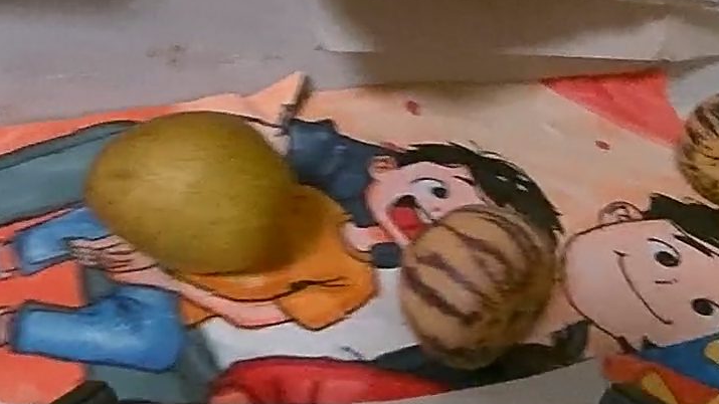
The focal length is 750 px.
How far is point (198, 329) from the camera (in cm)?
23.8
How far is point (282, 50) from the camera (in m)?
0.311
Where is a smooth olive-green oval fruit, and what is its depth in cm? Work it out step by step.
Location: (192, 191)
Edge pixels: (94, 162), (287, 218)
Size in pixels = √((287 - 94)² + (218 - 162)²) = 201 px
Physical size ≈ 6.7 cm
Distance = focal length × physical size / size in pixels = 750 × 6.7 / 201 = 25.0 cm
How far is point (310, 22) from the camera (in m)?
0.281
